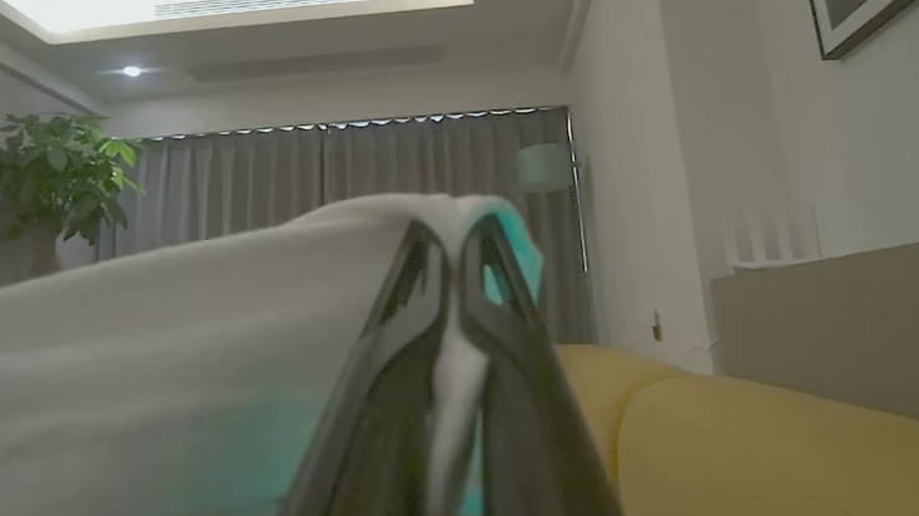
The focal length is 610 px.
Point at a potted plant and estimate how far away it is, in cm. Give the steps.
Location: (52, 175)
Opposite edges: (7, 116), (98, 236)
Size in pixels = √((98 - 7)² + (236 - 116)²) = 151 px
Actual size ≈ 75.9 cm
Distance from the camera = focal length · actual size / size in pixels = 610 · 75.9 / 151 = 306.6 cm
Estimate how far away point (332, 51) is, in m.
3.543
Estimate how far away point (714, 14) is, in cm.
178.2
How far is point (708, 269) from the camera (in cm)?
161.0
